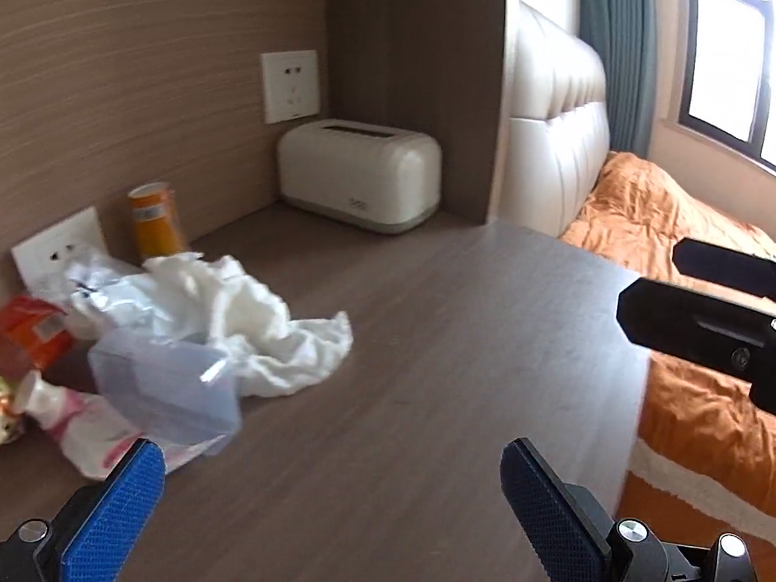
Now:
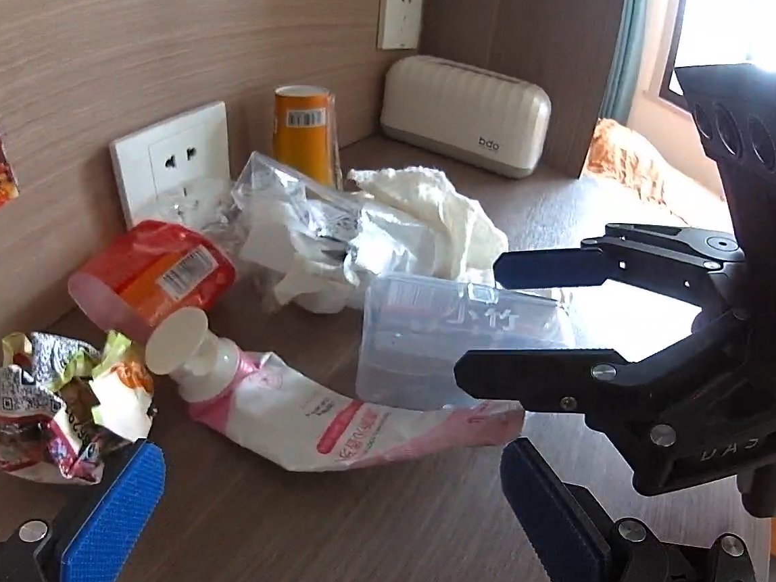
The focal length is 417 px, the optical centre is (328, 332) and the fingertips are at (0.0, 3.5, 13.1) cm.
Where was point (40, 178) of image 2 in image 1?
out of view
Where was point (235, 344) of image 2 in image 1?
[67, 390]
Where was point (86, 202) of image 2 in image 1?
[3, 286]
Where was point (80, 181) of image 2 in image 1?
out of view
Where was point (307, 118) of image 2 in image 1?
[148, 213]
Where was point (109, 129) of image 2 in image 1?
[10, 239]
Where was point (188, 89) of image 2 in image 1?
[63, 202]
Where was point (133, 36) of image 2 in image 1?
[14, 174]
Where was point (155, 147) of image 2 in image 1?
[42, 247]
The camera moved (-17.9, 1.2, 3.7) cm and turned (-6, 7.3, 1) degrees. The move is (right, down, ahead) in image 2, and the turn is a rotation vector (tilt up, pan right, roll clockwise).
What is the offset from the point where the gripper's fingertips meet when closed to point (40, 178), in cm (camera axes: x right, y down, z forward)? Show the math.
In image 1: out of view, so can't triangulate
Depth by eye ≈ 16.2 cm
Right of the camera ≈ -14.4 cm
Down from the camera ≈ -7.7 cm
From the fingertips = (right, down, depth) − fingertips = (-14.4, -7.7, 16.2) − (0.0, 3.5, 13.1) = (-14.4, -11.2, 3.1) cm
Would the fingertips close on that exact spot? no
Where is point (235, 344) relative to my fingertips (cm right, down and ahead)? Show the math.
In image 1: (67, 390)
Lens distortion: too large to triangulate
Depth by eye ≈ 17.1 cm
Right of the camera = (x − centre x) × depth ÷ focal length = (235 − 328) × 17.1 ÷ 417 = -3.8 cm
Down from the camera = (y − centre y) × depth ÷ focal length = (344 − 332) × 17.1 ÷ 417 = 0.5 cm
From the fingertips = (right, down, depth) − fingertips = (-3.8, 0.5, 17.1) − (0.0, 3.5, 13.1) = (-3.8, -3.0, 4.0) cm
Would the fingertips close on that exact spot? no
